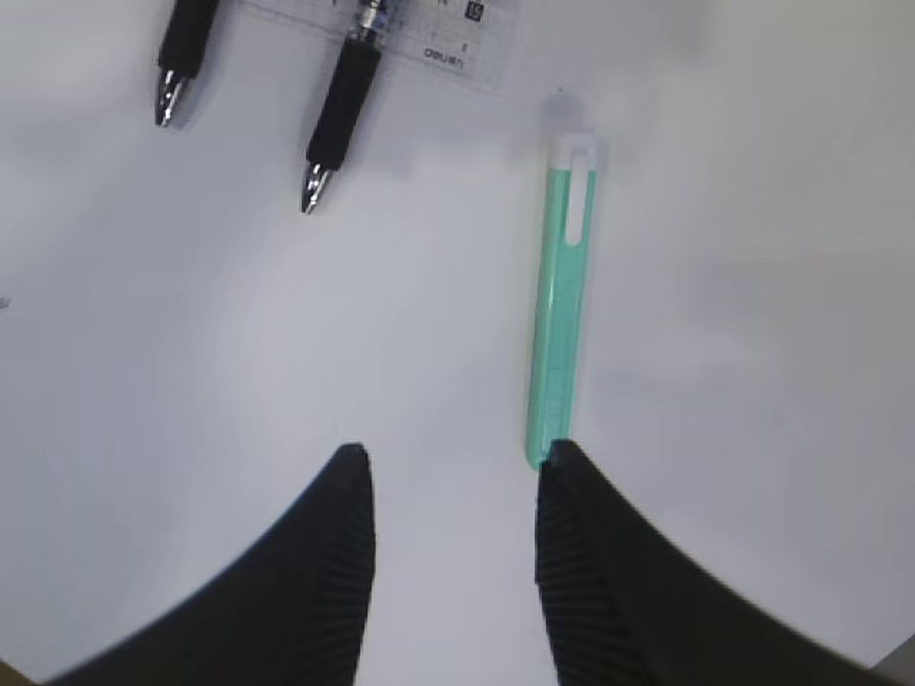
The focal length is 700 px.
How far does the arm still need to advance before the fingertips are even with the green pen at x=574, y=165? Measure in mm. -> 130
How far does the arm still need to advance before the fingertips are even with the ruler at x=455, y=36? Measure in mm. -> 137
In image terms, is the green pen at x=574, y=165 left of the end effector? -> nope
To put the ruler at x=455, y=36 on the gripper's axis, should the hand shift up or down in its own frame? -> up
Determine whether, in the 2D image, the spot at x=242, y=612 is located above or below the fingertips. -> below
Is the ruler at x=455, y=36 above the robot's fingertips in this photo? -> yep
